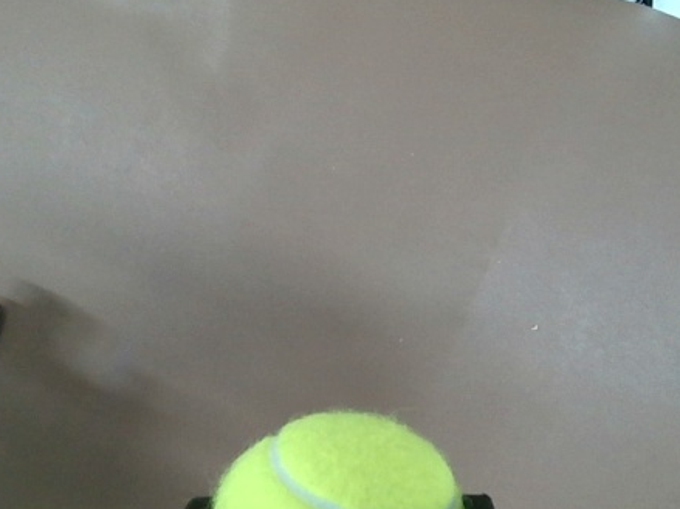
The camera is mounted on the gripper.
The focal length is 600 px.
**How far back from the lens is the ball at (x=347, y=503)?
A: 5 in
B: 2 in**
A: 5 in

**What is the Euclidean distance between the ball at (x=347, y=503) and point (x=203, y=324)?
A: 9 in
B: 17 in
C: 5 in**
B: 17 in

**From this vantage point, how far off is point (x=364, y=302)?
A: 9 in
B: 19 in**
B: 19 in

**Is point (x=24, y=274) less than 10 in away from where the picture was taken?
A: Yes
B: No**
B: No

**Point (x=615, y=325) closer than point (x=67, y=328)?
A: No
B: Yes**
B: Yes

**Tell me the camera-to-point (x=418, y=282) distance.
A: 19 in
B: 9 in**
A: 19 in

